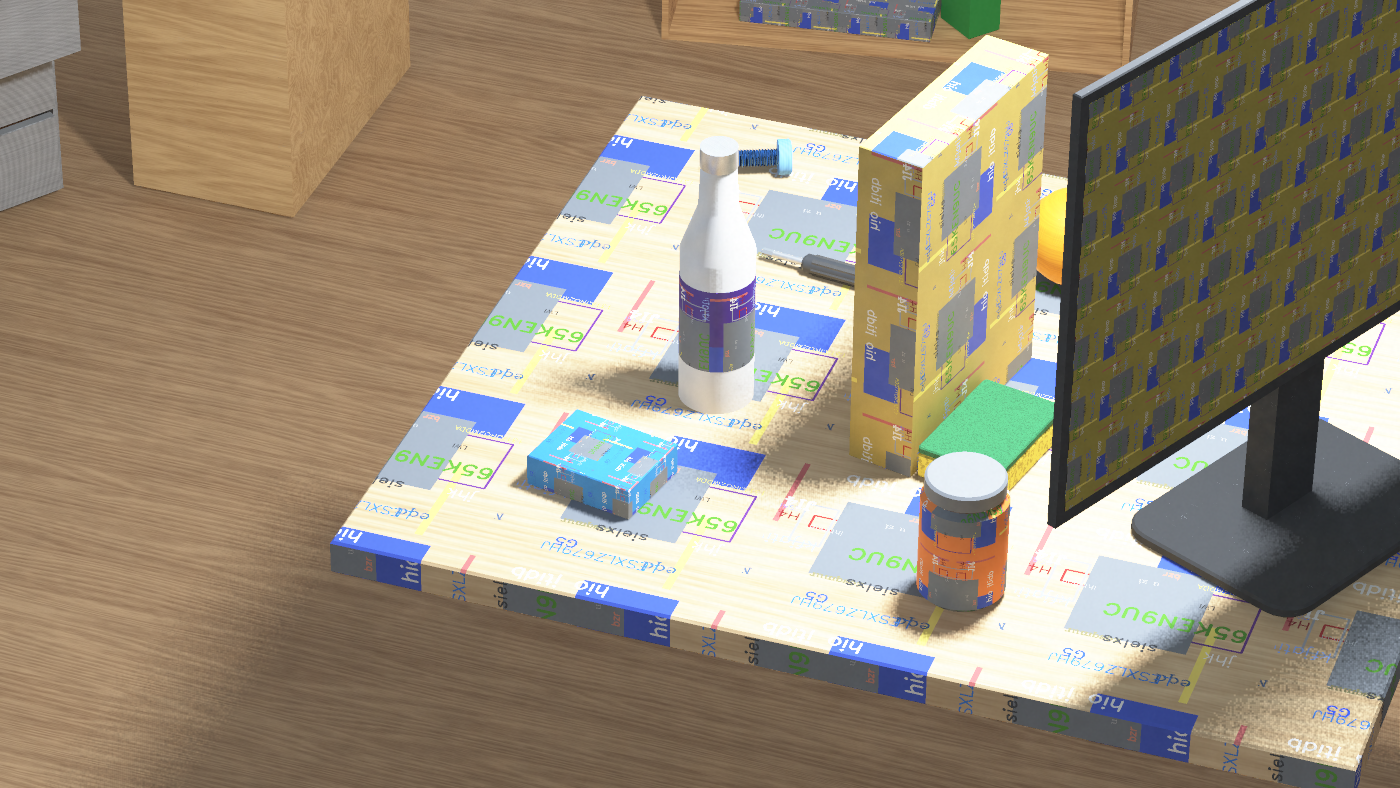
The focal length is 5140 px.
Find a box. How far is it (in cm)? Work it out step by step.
Location: (602, 464)
Edges: (541, 442), (662, 485)
Span in pixels = √((662 − 541)² + (485 − 442)²) = 128 px
Real span ≈ 10.0 cm
Distance = focal length × real span / span in pixels = 5140 × 10.0 / 128 = 401.6 cm
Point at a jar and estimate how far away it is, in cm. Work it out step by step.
Location: (963, 532)
Edges: (959, 611), (967, 452)
Span in pixels = √((967 − 959)² + (611 − 452)²) = 159 px
Real span ≈ 12.0 cm
Distance = focal length × real span / span in pixels = 5140 × 12.0 / 159 = 387.9 cm
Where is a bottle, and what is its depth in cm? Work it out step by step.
Location: (717, 290)
Edges: (679, 274), (755, 275)
Span in pixels = √((755 − 679)² + (275 − 274)²) = 76 px
Real span ≈ 5.9 cm
Distance = focal length × real span / span in pixels = 5140 × 5.9 / 76 = 399.0 cm
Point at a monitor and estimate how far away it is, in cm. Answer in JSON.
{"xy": [1235, 291], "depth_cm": 374.6}
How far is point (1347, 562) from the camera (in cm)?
389.7
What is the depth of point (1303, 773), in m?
3.728
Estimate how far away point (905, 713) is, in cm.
489.8
